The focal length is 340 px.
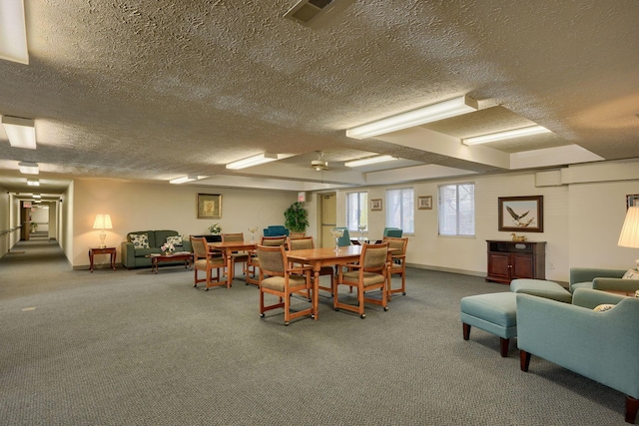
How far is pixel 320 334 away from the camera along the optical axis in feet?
11.8

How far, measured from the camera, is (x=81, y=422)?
6.75ft

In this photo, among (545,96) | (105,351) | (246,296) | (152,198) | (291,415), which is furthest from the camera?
(152,198)

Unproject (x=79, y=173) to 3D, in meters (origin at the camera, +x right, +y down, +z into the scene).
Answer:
(-5.10, -0.85, 7.12)

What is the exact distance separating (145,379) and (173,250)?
18.6ft

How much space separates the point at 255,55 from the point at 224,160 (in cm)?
385

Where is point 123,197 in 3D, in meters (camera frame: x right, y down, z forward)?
(-5.11, -0.42, 8.73)

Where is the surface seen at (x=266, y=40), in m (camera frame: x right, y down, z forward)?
(-0.29, -0.94, 1.82)

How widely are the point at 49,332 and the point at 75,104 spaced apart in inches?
99.6

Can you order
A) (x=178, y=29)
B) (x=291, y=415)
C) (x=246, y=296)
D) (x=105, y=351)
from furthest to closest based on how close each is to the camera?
(x=246, y=296)
(x=105, y=351)
(x=291, y=415)
(x=178, y=29)

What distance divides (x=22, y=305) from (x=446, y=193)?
8.10m

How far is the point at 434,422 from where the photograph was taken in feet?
6.76

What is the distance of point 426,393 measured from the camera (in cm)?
239

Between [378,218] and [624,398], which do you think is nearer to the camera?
[624,398]

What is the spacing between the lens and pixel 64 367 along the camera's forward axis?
2.82 meters

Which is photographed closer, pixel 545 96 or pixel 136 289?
pixel 545 96

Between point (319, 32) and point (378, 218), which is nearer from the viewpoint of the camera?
point (319, 32)

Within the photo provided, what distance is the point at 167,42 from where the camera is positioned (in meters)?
1.84

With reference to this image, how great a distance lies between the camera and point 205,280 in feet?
21.1

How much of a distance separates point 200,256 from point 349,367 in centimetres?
434

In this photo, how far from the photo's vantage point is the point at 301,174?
7.61 meters

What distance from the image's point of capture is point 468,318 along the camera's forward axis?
3.32 metres

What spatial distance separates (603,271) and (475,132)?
2315 millimetres
